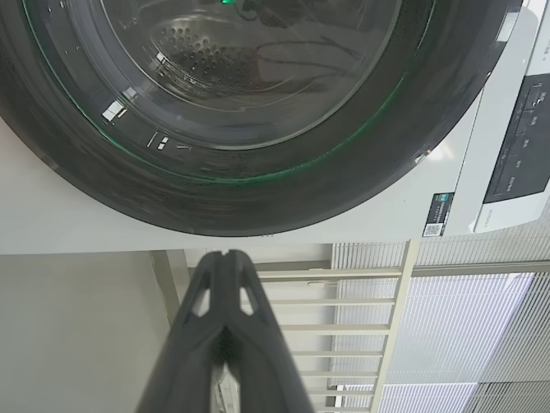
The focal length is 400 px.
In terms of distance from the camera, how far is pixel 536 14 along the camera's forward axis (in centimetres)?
38.3

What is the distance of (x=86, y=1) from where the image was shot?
363 millimetres

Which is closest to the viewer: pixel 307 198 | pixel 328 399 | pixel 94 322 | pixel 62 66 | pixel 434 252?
pixel 62 66

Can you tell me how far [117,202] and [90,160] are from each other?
0.183ft

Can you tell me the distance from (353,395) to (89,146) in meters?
2.124

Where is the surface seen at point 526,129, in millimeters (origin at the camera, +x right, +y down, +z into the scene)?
(270, -83, 457)

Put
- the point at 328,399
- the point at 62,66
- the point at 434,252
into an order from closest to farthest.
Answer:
the point at 62,66 < the point at 434,252 < the point at 328,399

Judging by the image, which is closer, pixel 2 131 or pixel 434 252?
pixel 2 131

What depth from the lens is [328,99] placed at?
41.0cm

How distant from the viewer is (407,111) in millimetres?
391

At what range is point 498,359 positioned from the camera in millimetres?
2047

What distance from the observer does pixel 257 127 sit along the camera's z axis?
432 mm

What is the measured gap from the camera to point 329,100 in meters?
0.409

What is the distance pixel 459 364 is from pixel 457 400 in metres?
0.308

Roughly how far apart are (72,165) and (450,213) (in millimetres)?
440

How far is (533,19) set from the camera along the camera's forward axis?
0.385m

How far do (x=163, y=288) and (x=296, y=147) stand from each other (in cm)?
143.1

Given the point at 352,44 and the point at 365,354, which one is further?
the point at 365,354

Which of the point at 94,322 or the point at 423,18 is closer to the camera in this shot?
the point at 423,18

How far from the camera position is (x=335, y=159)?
0.417 metres

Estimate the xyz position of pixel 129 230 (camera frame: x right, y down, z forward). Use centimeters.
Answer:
(-18.5, 3.2, 49.6)

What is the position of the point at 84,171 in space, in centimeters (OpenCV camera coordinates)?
(-19.6, -3.6, 39.2)

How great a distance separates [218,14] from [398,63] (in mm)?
182
